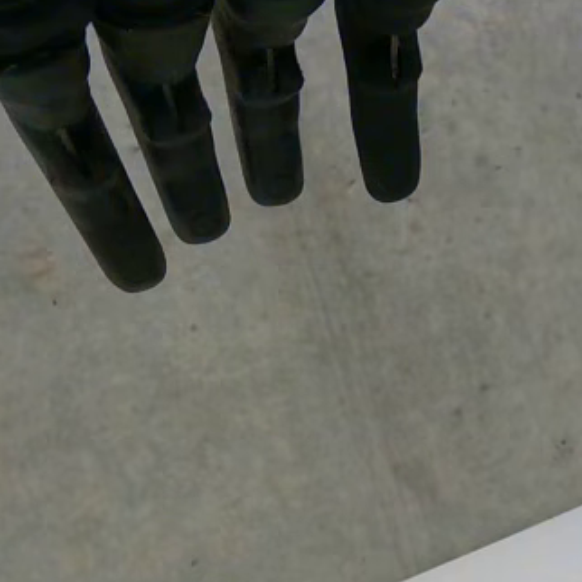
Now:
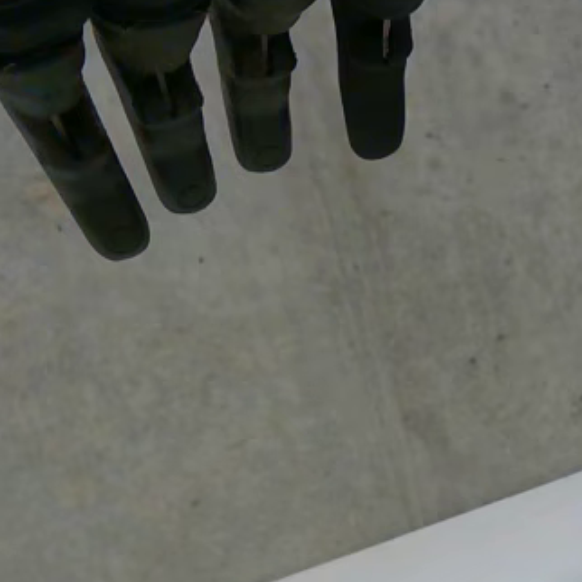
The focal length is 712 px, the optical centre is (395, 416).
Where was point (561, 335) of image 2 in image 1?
[540, 383]
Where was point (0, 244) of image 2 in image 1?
out of view
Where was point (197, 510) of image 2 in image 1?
[196, 570]
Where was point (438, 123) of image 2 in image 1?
[416, 187]
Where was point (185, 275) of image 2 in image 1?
[178, 342]
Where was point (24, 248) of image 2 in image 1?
[20, 323]
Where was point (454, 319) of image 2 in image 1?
[438, 372]
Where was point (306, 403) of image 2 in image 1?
[299, 461]
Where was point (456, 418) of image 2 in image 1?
[444, 467]
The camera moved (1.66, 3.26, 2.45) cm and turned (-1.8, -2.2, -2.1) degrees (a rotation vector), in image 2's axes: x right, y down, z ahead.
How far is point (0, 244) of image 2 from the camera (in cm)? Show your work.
Match in image 1: out of view, so can't triangulate
Depth by eye ≈ 61.4 cm
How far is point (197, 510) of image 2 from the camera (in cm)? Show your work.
Match in image 1: (196, 570)
Lens distortion: small
Corrected for the turn = (196, 570) rotated by (1.8, 2.2, 2.1) degrees = (221, 539)
Disparity in y = 539 - 510 = 29 px
Pixels from centre = 539 - 416 = 123 px
Depth = (focal length * move down - pixels from centre * move ahead) / disparity = (712 * 3.26 - 123 * 2.45) / 29 = (2321.12 - 301.35) / 29 = 2019.77 / 29 = 69.6 cm
